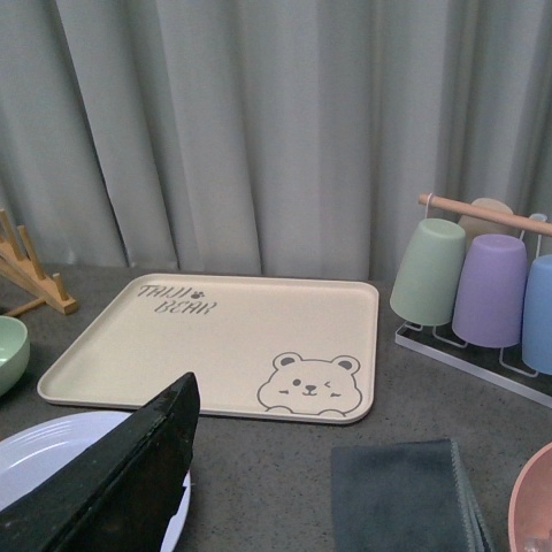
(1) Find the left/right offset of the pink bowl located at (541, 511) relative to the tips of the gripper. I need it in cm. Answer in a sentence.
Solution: Taken left-right from the claw, the pink bowl located at (541, 511) is located 14.0 cm to the right.
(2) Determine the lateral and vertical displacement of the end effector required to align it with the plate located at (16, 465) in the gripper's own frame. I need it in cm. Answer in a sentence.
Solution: The sideways and vertical offset from the gripper's axis to the plate located at (16, 465) is 29.7 cm to the left and 27.3 cm down.
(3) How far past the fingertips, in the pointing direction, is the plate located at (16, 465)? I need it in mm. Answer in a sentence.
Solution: The approach depth from the fingertips to the plate located at (16, 465) is about 190 mm.
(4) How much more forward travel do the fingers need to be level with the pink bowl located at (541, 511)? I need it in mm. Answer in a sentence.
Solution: The remaining forward travel before the fingers are even with the pink bowl located at (541, 511) is 132 mm.
